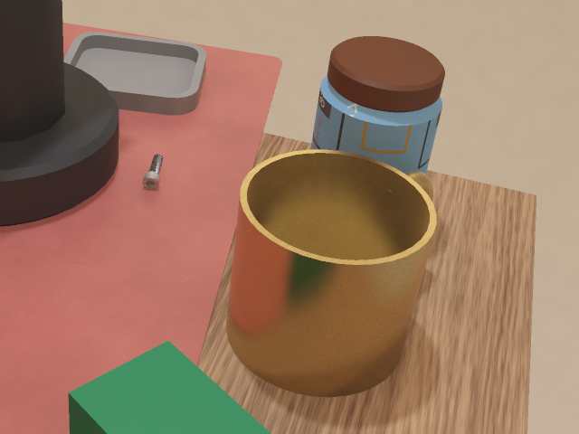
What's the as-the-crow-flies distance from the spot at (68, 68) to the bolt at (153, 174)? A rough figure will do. Approximately 9 cm.
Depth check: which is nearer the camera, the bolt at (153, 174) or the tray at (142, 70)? The bolt.
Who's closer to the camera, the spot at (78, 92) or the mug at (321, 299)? The mug at (321, 299).
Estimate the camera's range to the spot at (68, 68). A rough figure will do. Approximately 56 cm.
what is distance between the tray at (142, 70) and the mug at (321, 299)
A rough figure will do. Approximately 31 cm.
